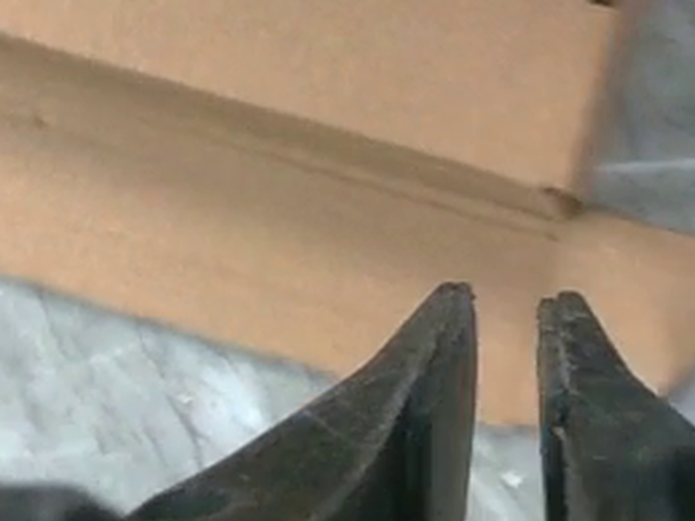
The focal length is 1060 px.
**The spot at pixel (30,208): less than 60cm from camera?
A) No
B) Yes**
B)

**What's the depth to the spot at pixel (637,267)?
A) 53cm
B) 21cm
C) 33cm**
B)

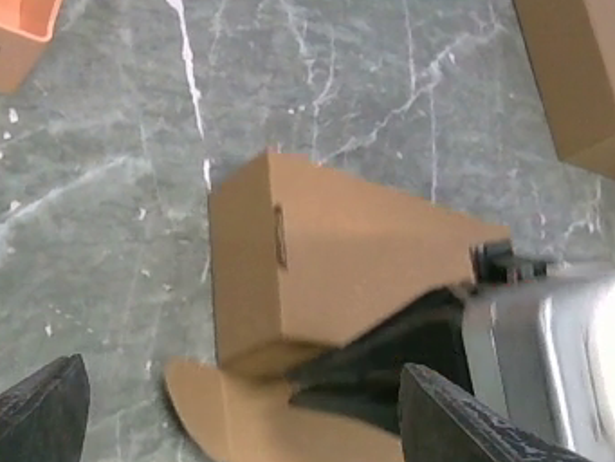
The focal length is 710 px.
**The spot at pixel (426,129): less than 100cm from camera?
A) Yes
B) No**
A)

**What's the depth to the spot at pixel (511,266)?
A) 13cm
B) 8cm
C) 22cm
D) 5cm**
C)

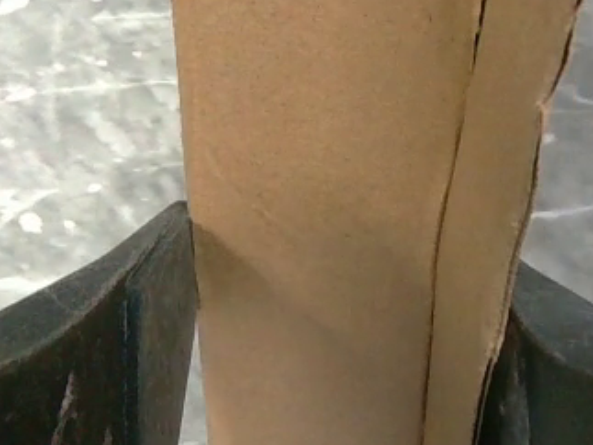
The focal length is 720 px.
**The spot at pixel (112,274): less than 23cm from camera?
A) No
B) Yes**
B)

**What's the depth to the spot at pixel (55,32)?
A) 20cm
B) 14cm
C) 30cm**
C)

